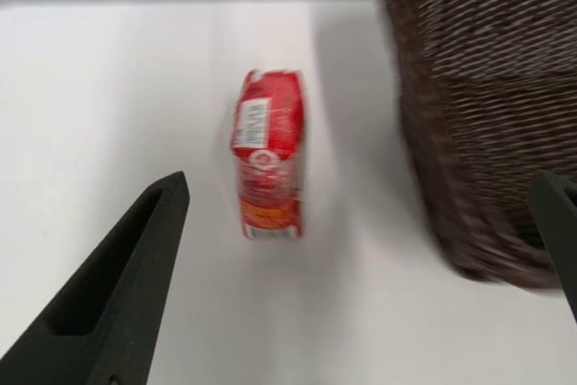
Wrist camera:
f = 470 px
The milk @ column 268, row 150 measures 3 centimeters across.
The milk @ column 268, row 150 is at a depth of 21 centimeters.
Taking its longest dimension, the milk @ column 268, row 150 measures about 9 centimeters.
